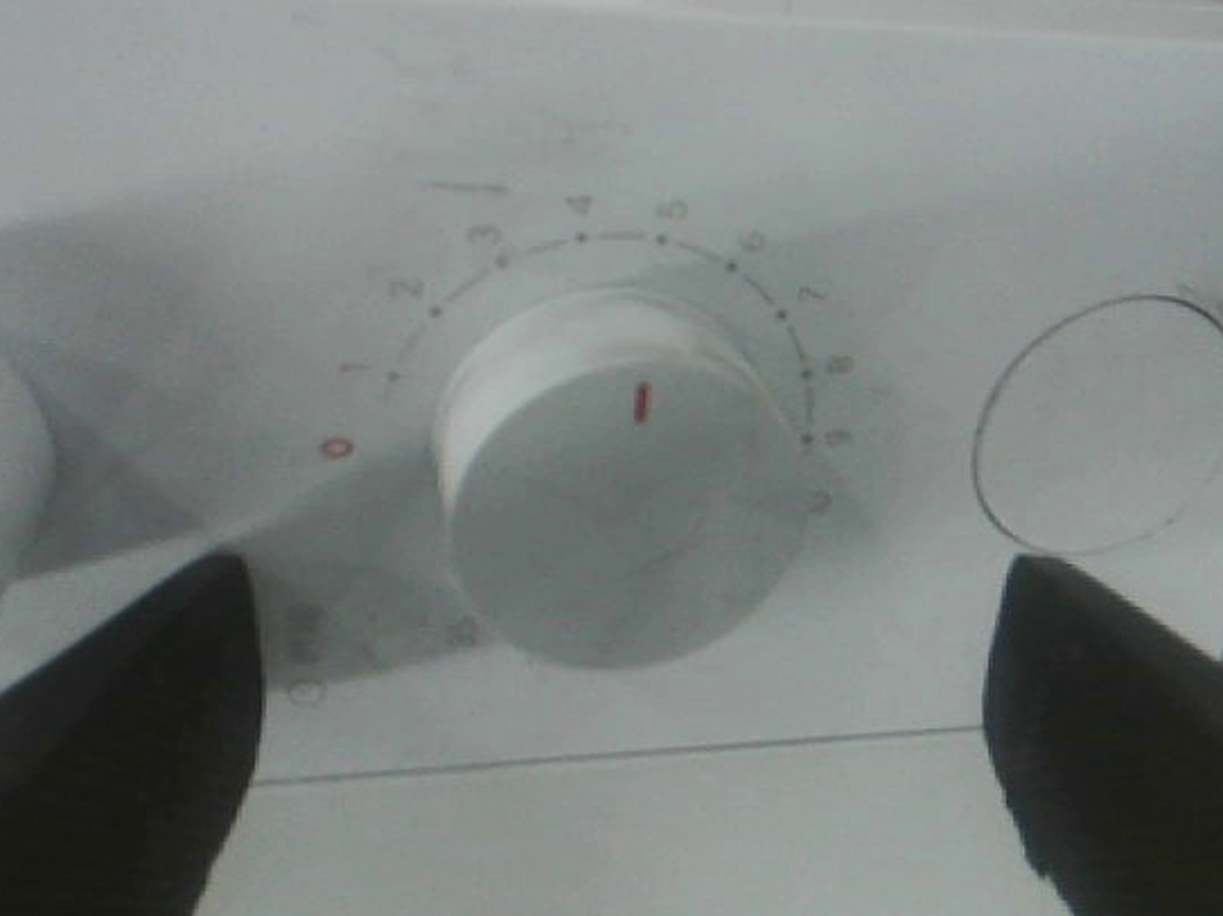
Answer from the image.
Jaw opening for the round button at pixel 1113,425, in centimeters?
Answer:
3.5 centimeters.
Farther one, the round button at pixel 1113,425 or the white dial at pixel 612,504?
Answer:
The round button.
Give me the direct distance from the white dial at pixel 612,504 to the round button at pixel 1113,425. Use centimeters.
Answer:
6.7 centimeters.
